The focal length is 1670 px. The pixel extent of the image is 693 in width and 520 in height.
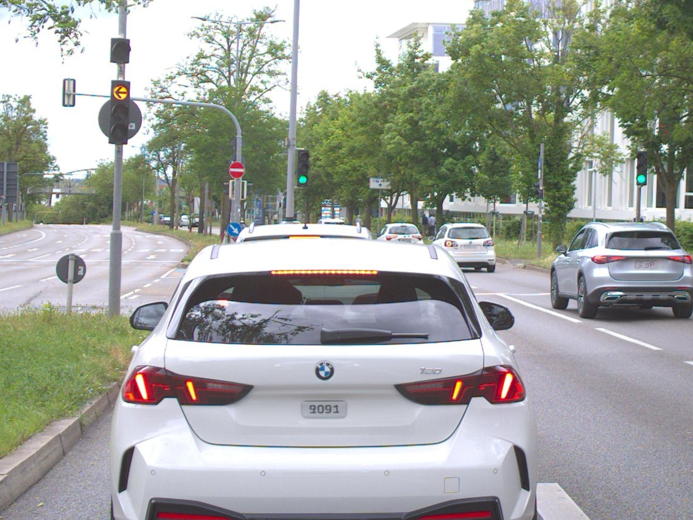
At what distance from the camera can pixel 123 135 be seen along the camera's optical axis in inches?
899

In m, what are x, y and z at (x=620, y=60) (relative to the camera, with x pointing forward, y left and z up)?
(38.66, -6.35, 4.59)

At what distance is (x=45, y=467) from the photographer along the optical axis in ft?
32.9

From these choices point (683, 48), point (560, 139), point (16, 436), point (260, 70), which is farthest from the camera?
point (260, 70)

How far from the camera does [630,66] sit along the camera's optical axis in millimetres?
38796

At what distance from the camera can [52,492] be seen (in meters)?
9.72

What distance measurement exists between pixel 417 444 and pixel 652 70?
33110 millimetres

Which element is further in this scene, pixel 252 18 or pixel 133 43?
pixel 252 18

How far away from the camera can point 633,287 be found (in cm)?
2681

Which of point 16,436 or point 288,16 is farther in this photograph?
point 288,16

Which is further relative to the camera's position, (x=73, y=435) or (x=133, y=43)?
(x=133, y=43)

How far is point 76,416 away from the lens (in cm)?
1216

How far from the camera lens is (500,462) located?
257 inches

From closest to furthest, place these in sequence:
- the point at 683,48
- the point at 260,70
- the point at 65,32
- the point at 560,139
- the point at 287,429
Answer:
1. the point at 287,429
2. the point at 65,32
3. the point at 683,48
4. the point at 560,139
5. the point at 260,70

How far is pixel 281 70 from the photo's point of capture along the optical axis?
76.9m

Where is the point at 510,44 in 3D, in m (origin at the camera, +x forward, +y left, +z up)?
(61.96, -6.11, 7.94)

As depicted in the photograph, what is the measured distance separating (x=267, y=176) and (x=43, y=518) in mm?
56897

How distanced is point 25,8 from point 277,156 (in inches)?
1967

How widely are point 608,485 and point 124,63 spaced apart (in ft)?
44.3

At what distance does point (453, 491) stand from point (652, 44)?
33550mm

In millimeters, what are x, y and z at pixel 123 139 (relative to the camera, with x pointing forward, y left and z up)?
(22368, 2983, 1608)

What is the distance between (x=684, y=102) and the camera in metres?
38.4

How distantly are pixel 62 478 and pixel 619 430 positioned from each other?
4701 mm
